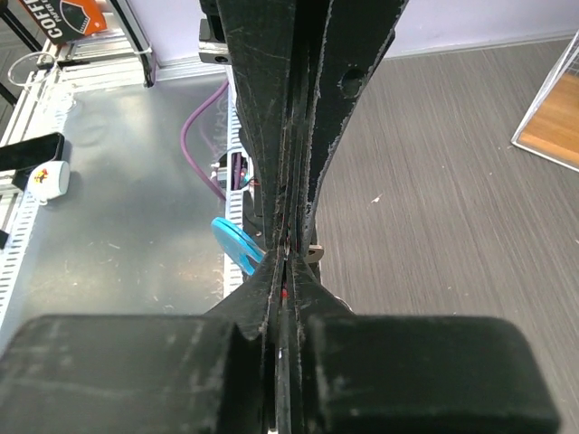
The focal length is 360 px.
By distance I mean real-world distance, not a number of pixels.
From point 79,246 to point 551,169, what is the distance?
759 millimetres

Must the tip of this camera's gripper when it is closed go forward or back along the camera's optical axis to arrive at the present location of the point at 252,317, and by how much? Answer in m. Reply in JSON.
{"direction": "back", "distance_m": 0.072}

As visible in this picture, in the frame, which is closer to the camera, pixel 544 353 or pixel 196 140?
pixel 544 353

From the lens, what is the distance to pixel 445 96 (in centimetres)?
64.0

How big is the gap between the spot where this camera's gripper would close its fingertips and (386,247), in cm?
39.5

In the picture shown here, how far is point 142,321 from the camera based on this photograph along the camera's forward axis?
3.4 cm

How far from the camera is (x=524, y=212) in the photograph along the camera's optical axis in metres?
0.521

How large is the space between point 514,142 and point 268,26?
61.0cm

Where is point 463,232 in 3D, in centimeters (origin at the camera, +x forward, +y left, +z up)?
(51.5, -25.3, -2.4)

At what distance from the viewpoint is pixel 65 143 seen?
0.671 metres

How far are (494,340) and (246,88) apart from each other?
9.7 centimetres

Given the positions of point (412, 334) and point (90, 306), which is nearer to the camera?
point (412, 334)

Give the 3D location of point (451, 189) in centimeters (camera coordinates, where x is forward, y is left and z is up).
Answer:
(55.1, -25.1, 4.3)

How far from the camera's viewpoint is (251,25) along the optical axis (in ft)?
0.310

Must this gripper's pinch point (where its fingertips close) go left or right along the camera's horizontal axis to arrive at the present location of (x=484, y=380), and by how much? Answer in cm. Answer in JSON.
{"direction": "right", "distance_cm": 2.0}

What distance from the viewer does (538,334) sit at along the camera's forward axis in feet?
1.447

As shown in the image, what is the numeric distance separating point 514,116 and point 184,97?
60.9 cm

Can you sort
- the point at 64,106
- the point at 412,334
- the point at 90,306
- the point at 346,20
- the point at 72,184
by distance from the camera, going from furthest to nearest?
the point at 64,106
the point at 72,184
the point at 90,306
the point at 346,20
the point at 412,334

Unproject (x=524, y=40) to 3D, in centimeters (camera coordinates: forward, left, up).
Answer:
(69.1, -46.1, 34.8)

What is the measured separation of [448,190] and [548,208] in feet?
0.469

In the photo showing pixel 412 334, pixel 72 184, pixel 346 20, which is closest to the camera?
pixel 412 334

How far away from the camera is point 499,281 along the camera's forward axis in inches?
18.80

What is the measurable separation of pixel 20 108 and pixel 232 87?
45.4cm

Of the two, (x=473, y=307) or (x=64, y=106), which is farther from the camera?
(x=64, y=106)

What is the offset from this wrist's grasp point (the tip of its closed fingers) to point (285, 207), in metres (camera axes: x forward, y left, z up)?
(-0.011, -0.001, 0.022)

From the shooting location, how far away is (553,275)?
47.4 cm

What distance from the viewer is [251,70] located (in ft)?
0.343
